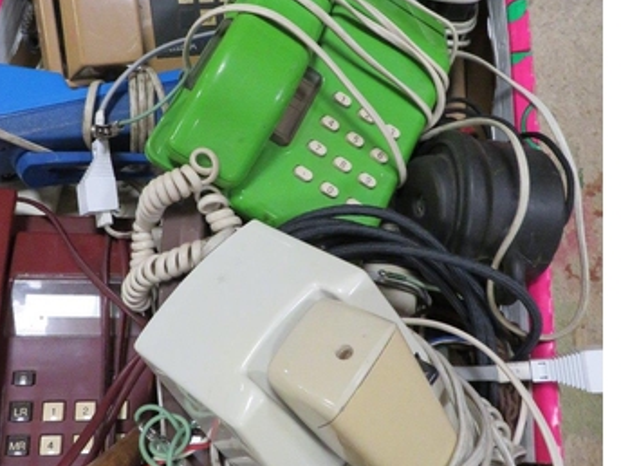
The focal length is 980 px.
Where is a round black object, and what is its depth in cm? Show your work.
Pixel: (486, 201)
Endpoints: (408, 165), (562, 235)
Size in the image = sqrt((562 - 408)^2 + (235 - 165)^2) = 169 px
True size: about 10.1 cm
Depth = focal length * true size / size in the image = 980 * 10.1 / 169 = 58.6 cm
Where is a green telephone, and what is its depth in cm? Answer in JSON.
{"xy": [309, 83], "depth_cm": 60.7}
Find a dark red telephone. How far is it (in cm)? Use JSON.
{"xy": [13, 367], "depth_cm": 58.2}
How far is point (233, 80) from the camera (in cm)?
56.4
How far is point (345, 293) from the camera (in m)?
0.473
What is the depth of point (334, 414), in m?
0.430
